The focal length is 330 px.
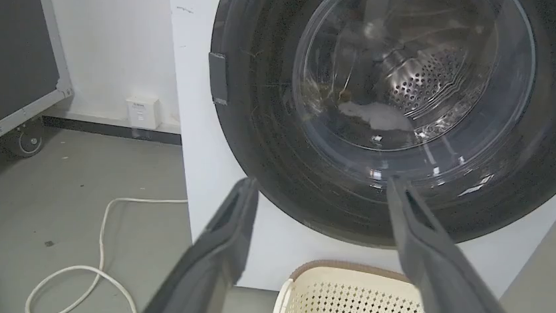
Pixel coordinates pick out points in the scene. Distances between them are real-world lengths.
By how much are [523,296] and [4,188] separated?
136.7 cm

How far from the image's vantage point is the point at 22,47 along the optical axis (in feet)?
3.098

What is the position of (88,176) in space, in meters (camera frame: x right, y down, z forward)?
(-0.548, 0.059, 1.020)

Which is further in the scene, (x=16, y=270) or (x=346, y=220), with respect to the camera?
(x=16, y=270)

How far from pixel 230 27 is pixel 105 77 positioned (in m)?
0.891

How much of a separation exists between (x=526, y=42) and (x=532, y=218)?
0.951 ft

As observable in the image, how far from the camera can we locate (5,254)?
2.512ft

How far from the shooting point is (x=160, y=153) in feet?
3.725

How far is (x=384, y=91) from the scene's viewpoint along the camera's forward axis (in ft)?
1.468

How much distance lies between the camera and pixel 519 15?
33.3 cm

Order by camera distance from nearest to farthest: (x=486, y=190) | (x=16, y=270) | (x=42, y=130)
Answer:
(x=486, y=190) < (x=16, y=270) < (x=42, y=130)

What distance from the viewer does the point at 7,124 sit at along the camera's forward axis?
0.938m

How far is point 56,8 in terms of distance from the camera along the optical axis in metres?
1.022

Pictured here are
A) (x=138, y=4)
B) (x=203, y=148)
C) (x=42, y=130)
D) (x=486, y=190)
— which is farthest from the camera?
(x=42, y=130)

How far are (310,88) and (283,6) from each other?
0.118m

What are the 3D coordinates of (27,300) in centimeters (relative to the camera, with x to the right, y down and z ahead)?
(-48.1, 27.7, 67.0)

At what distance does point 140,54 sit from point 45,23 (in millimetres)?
260

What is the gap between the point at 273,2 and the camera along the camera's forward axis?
0.367 m

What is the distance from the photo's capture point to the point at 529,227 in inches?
18.80

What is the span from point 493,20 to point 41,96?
1.165m

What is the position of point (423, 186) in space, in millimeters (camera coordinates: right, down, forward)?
(210, 44, 451)

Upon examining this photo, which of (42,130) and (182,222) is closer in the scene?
(182,222)

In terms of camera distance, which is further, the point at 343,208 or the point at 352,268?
the point at 352,268
